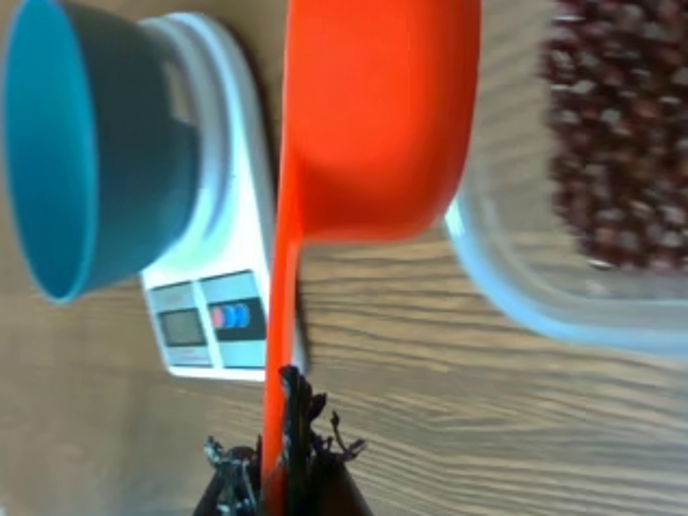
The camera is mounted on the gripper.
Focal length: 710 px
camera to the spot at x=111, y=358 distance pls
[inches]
Approximately 23.9in
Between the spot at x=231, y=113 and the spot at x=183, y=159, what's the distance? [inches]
Approximately 1.5in
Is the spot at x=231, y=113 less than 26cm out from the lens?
No
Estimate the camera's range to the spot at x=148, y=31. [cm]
Approximately 36.3cm
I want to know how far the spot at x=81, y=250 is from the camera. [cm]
Approximately 42.7cm
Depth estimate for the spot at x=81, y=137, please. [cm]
Approximately 45.0cm
